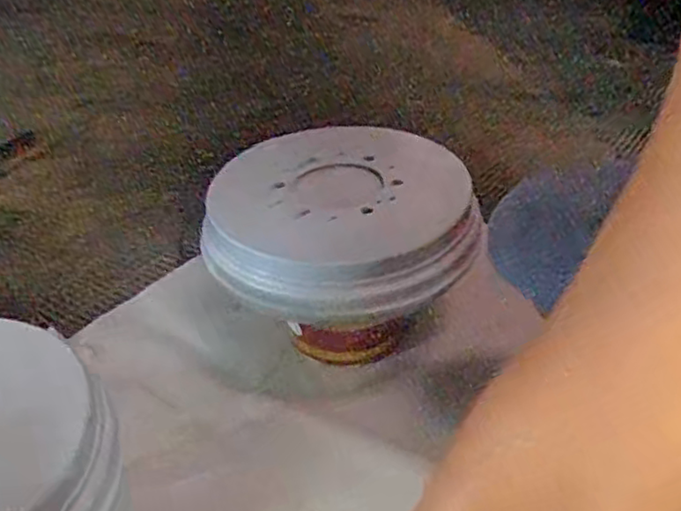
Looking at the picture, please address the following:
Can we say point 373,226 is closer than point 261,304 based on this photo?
No

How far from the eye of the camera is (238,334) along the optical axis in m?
0.876

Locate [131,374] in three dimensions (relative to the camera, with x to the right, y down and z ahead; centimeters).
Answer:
(-24.3, 13.9, 79.2)

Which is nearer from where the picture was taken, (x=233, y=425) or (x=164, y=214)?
(x=233, y=425)

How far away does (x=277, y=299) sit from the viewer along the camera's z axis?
69.3 centimetres

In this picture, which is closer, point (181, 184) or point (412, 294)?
point (412, 294)

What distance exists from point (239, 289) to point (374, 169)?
219 mm

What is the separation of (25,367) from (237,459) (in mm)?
231

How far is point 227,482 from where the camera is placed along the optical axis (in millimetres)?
679

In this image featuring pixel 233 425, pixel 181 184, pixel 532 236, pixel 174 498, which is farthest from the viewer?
pixel 181 184

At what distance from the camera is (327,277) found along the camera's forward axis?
26.54 inches

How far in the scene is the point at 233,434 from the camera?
2.380ft

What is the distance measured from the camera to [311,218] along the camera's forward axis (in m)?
0.740

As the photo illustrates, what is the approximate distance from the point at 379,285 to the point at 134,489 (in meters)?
0.311

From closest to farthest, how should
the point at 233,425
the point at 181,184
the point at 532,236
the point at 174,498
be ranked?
the point at 532,236 → the point at 174,498 → the point at 233,425 → the point at 181,184

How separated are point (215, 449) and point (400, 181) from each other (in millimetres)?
359

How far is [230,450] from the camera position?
70.9 cm

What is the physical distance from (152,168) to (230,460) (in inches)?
15.65

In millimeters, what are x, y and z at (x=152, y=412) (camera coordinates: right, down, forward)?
(-206, 172, 744)

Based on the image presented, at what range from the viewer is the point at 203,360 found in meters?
0.832

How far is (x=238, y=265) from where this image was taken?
0.705 meters

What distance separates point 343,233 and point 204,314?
0.804ft

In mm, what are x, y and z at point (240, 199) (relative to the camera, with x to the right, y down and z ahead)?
(-110, -62, 747)
